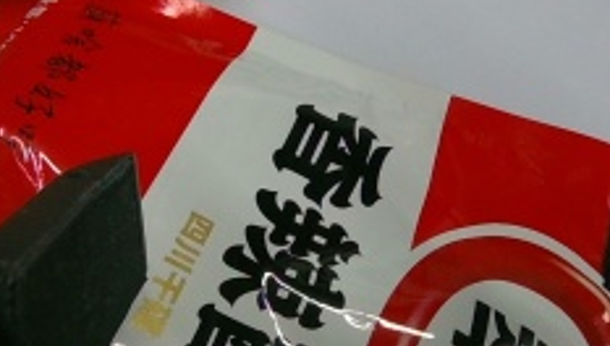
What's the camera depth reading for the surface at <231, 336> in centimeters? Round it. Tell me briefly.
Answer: About 11 cm from the camera.
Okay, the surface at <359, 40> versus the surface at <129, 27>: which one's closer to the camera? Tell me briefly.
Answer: The nearer one is the surface at <129, 27>.
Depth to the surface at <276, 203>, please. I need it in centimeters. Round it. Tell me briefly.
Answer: Somewhere near 13 cm.
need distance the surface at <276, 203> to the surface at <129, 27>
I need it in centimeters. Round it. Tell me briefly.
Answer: That's roughly 6 cm.
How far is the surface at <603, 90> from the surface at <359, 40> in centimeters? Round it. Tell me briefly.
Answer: Around 8 cm.
